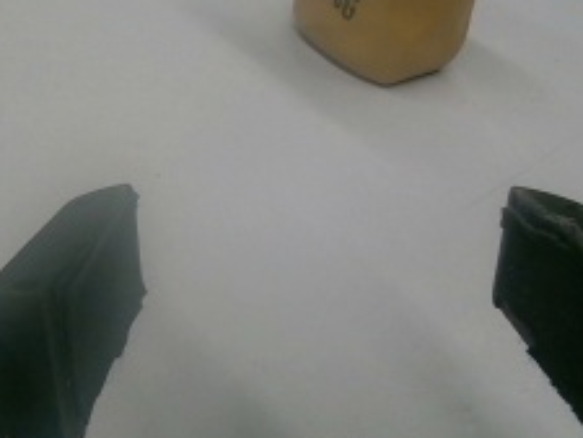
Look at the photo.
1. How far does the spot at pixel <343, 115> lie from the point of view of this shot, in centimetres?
23.5 cm.
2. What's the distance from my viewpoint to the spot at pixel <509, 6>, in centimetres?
35.5 cm.
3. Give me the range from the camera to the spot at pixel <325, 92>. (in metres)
0.246 m.
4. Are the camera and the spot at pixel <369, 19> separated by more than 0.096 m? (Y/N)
Y.
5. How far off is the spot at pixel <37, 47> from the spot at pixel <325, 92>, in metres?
0.124 m.
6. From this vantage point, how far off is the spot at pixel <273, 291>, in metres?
0.163 m.
